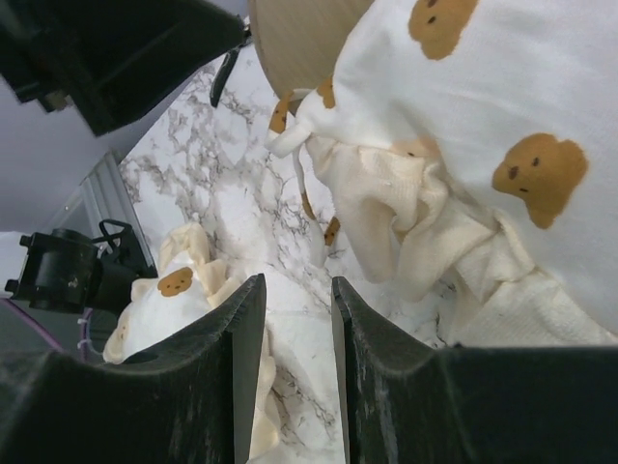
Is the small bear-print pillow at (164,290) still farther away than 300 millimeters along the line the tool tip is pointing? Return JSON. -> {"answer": false}
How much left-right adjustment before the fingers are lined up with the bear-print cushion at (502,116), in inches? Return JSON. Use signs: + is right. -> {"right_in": 3.1}
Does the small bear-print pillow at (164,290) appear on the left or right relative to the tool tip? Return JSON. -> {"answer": "left"}
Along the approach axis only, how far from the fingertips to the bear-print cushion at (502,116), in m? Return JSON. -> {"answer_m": 0.046}
